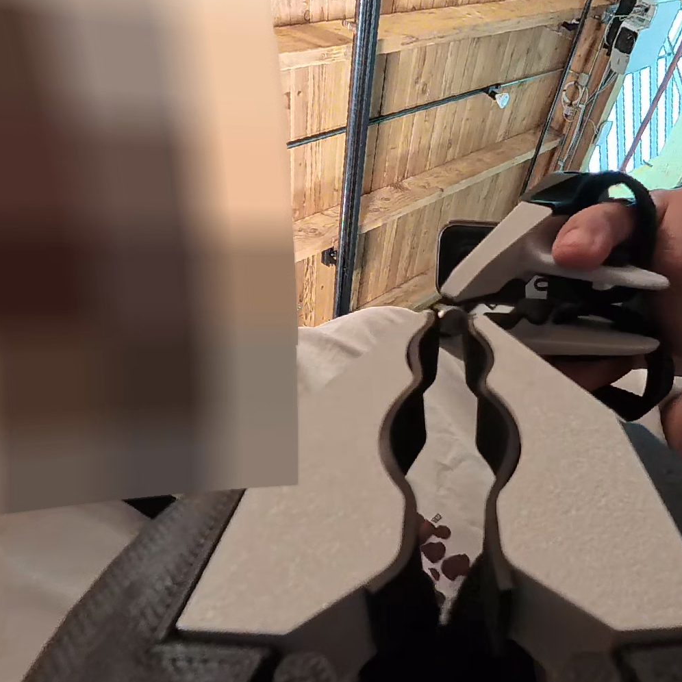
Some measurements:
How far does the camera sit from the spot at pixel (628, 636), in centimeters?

Approx. 5.5 centimeters

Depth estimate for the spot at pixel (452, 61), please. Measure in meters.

Approx. 4.088 meters

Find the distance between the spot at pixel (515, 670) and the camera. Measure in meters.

Approx. 0.255 meters

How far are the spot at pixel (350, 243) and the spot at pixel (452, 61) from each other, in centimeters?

Approx. 157.7 centimeters

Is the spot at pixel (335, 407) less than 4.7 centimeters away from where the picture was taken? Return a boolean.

False

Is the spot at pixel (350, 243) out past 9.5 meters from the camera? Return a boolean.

False

